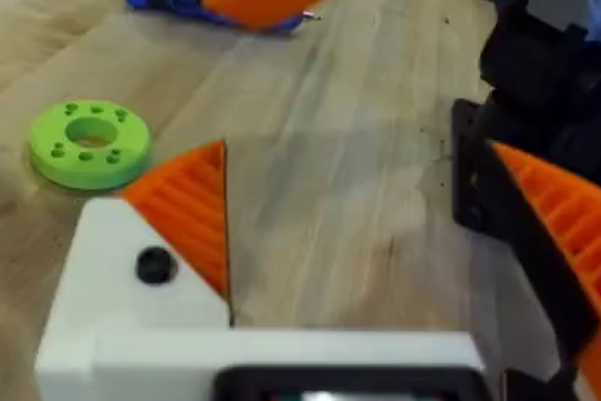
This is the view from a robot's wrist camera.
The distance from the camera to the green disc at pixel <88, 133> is 42.3 cm.
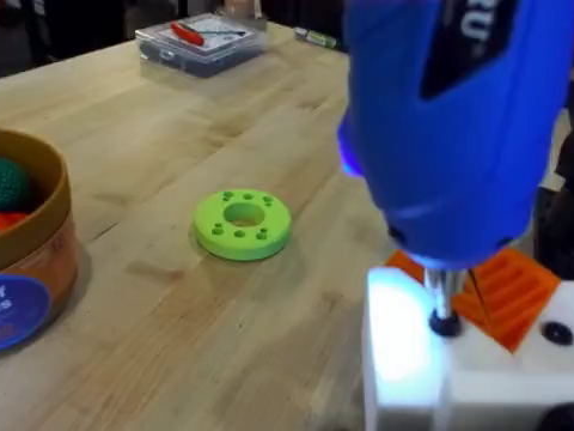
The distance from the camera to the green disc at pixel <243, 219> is 42.4 cm.
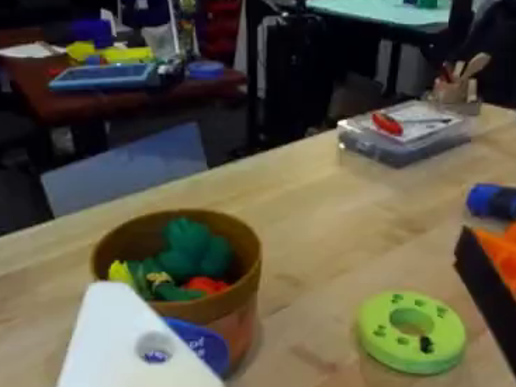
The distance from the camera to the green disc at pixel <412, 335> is 45.1 cm.
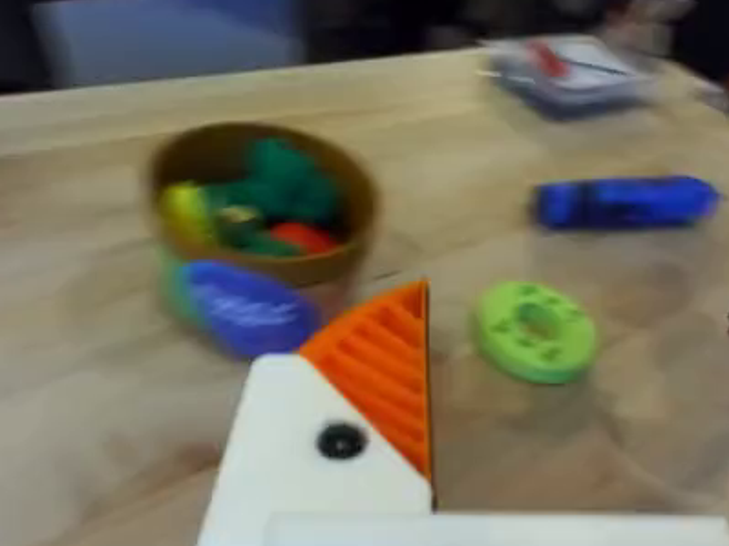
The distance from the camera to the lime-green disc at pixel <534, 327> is 50.3 cm.
